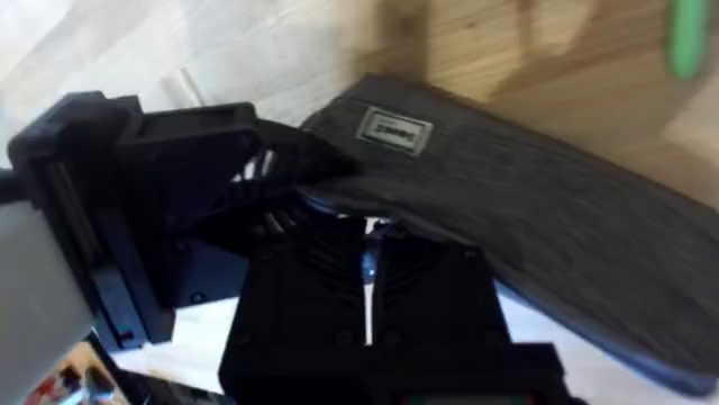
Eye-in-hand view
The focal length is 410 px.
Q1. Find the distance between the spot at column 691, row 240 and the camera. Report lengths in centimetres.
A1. 17.9 cm

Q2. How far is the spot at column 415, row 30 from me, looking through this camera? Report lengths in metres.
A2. 0.240 m

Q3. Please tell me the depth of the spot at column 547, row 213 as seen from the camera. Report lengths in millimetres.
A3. 184 mm

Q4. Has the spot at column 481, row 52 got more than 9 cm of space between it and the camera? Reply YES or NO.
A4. YES

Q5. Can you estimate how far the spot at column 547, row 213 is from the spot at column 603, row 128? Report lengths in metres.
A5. 0.064 m

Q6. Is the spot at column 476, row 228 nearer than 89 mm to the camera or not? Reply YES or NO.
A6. NO

